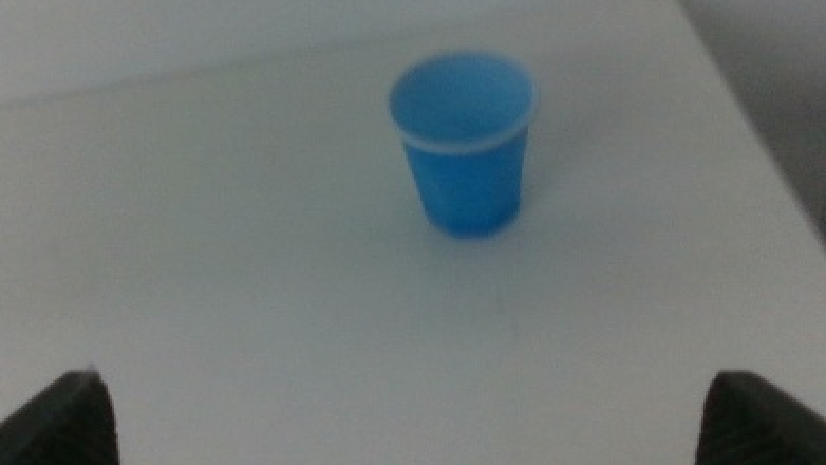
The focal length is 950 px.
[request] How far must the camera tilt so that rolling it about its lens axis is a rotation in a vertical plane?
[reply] 47°
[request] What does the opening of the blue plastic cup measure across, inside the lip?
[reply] 2.4 in
